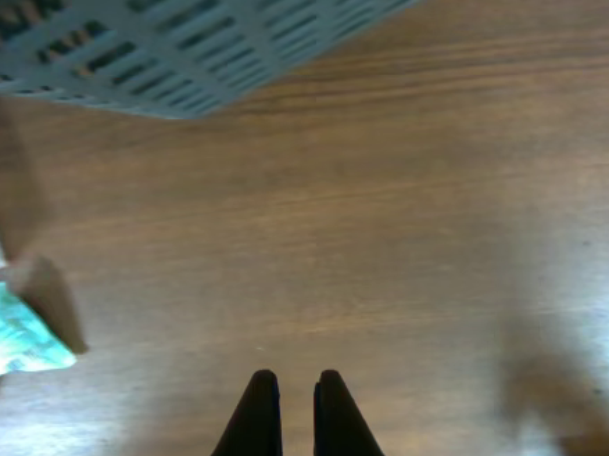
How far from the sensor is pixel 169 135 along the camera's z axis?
0.364 metres

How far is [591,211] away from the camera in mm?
331

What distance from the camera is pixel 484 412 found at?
34.7cm

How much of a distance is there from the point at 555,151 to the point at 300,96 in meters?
0.197

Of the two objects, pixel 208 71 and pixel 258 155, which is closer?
pixel 208 71

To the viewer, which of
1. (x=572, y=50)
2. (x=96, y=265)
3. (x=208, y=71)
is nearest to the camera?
(x=208, y=71)

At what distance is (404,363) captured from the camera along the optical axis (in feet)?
1.154

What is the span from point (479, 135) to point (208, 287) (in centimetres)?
24.2

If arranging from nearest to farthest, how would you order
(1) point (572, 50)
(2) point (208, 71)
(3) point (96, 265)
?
(2) point (208, 71), (1) point (572, 50), (3) point (96, 265)

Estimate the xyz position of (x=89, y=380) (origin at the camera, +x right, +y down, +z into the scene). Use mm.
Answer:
(-182, 129, 382)

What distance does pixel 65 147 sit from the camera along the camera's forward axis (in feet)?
1.227

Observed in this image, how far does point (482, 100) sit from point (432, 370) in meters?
0.212

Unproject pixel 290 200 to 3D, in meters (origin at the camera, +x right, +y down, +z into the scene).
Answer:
(-0.011, -0.022, 0.355)

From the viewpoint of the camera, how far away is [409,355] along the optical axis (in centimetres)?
35.1

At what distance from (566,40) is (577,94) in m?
0.041

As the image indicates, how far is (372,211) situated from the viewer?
1.144 feet

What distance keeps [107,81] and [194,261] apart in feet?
0.658

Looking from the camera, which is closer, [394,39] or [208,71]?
[208,71]

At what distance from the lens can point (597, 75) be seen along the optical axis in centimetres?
32.5

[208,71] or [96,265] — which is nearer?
[208,71]

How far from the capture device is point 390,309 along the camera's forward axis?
351mm

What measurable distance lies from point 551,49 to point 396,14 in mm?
118

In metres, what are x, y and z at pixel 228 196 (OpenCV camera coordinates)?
(-0.060, -0.025, 0.361)
